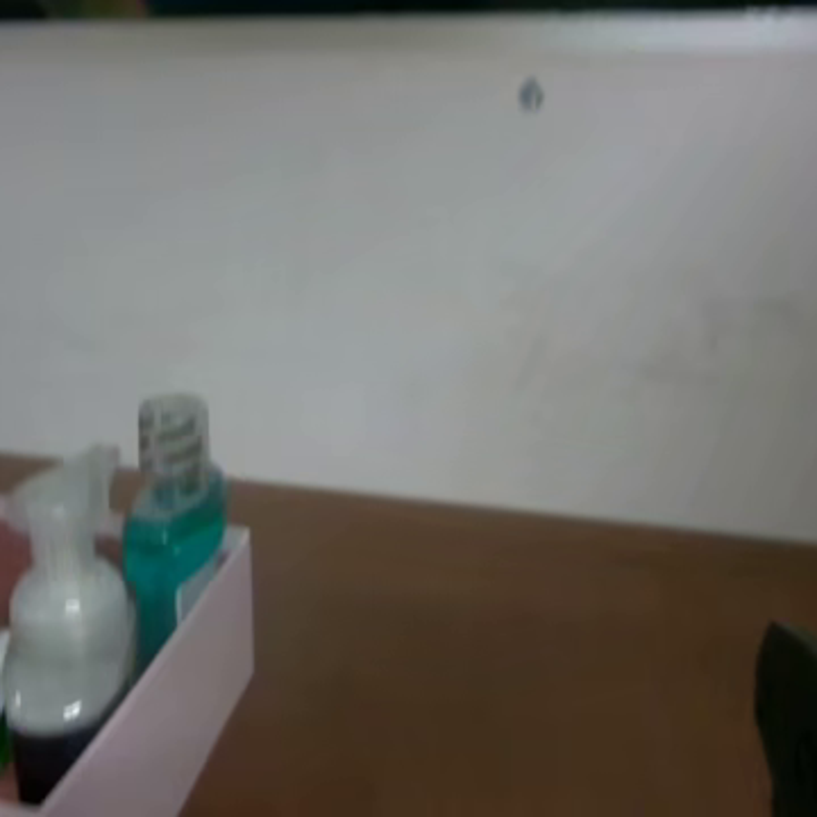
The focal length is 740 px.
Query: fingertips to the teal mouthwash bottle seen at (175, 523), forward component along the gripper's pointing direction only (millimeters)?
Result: 202 mm
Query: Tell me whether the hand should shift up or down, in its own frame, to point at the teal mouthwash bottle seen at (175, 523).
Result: down
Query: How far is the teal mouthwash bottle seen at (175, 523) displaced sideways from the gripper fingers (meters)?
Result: left by 0.077 m
